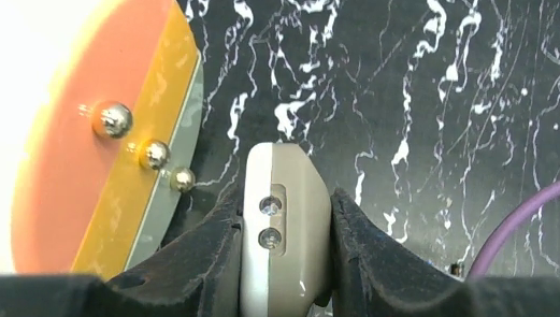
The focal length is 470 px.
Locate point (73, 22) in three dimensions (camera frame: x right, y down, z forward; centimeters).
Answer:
(-11.1, -7.4, 25.1)

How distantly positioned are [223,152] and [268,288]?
1.268 feet

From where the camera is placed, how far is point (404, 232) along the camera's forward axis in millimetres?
456

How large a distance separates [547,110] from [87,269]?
0.46m

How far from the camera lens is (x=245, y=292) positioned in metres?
0.10

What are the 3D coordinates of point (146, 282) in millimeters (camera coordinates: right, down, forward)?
(-21, 20, 77)

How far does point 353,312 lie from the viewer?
0.08 metres

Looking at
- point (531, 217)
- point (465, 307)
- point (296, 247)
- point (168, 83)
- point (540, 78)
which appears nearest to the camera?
point (465, 307)

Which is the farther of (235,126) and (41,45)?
(235,126)

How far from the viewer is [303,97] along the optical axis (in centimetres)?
49.9

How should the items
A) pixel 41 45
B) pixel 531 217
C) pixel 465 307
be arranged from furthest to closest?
pixel 531 217 → pixel 41 45 → pixel 465 307

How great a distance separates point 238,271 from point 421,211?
0.39 metres

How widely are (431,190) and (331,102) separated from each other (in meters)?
0.14

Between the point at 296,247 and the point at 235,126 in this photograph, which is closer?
the point at 296,247

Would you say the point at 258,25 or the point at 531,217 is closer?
the point at 531,217

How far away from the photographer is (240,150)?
485mm

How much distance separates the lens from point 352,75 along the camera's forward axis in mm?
503

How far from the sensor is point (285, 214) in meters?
0.11

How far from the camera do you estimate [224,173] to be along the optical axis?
1.574 feet

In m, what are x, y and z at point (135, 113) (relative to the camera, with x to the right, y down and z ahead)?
(-0.096, -0.030, 0.313)

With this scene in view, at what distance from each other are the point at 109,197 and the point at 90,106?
0.07m

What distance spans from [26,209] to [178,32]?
0.17 metres

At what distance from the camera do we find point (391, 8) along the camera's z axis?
52.4 centimetres
